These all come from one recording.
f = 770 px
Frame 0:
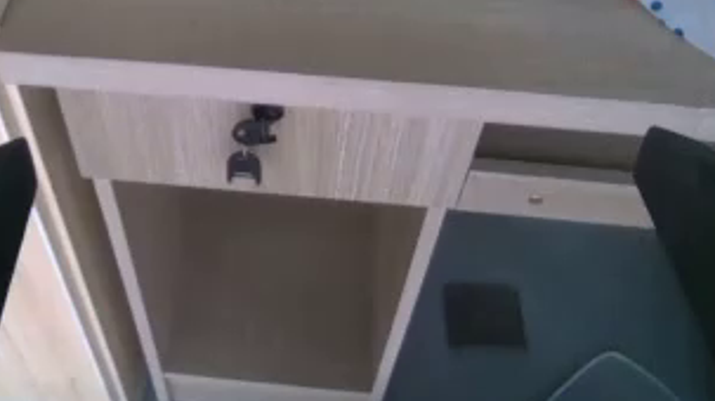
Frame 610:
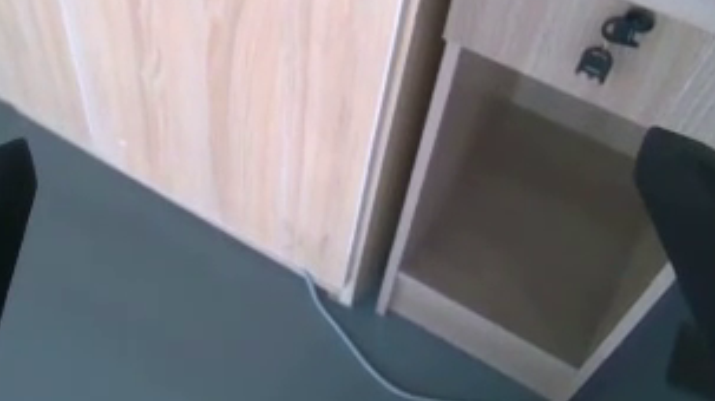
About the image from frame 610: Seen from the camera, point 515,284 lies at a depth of 111 centimetres.
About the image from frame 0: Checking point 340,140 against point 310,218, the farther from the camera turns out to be point 310,218.
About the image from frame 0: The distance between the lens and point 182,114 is 51 centimetres.
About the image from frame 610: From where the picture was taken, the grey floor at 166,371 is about 111 centimetres away.
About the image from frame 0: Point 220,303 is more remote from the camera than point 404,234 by 26 centimetres.
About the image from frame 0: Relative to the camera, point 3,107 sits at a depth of 50 centimetres.
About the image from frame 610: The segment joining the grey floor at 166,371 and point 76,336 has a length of 15 centimetres.
